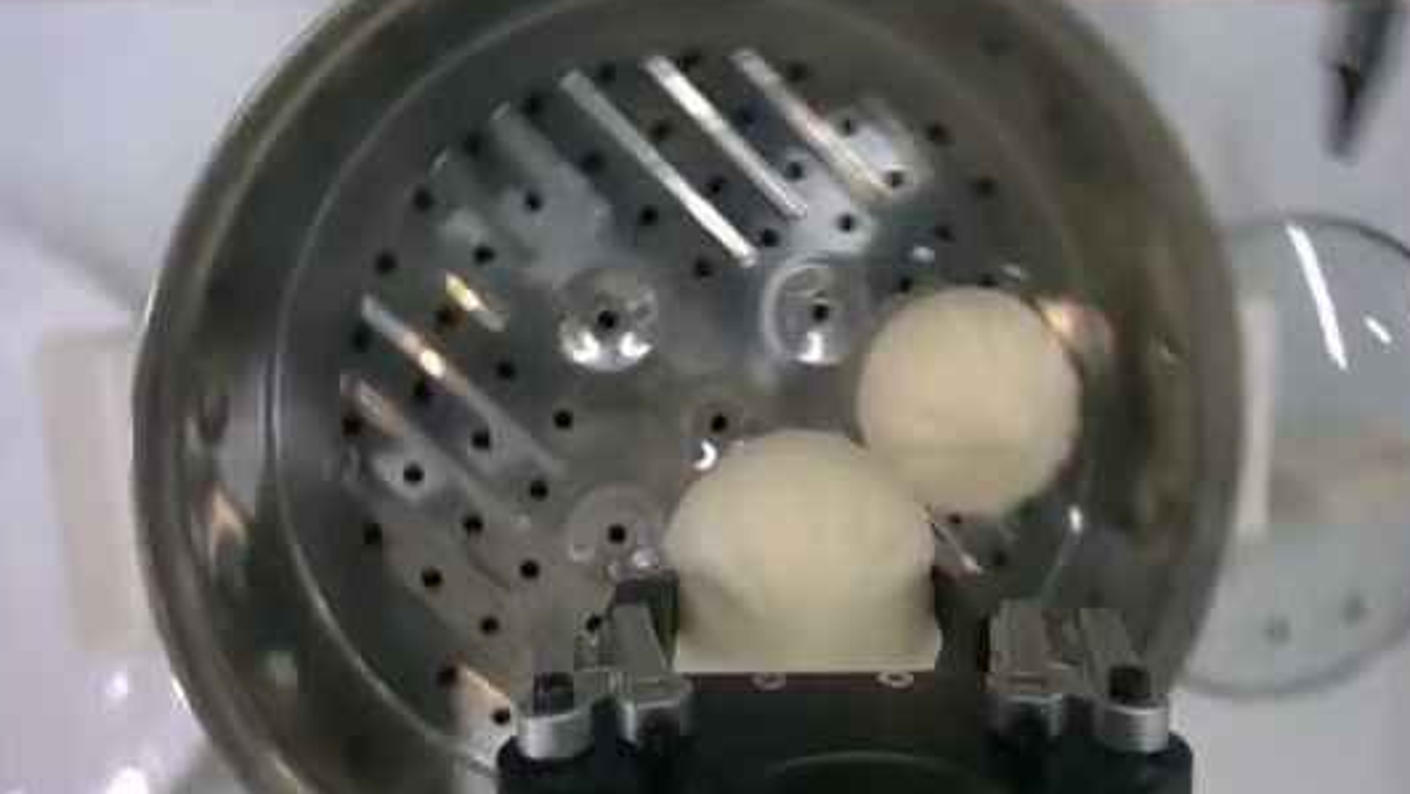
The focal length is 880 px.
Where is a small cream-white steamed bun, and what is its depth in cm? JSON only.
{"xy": [967, 378], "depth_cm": 26.7}
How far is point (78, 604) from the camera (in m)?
0.229
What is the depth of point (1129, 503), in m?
0.302
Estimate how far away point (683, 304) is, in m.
0.288
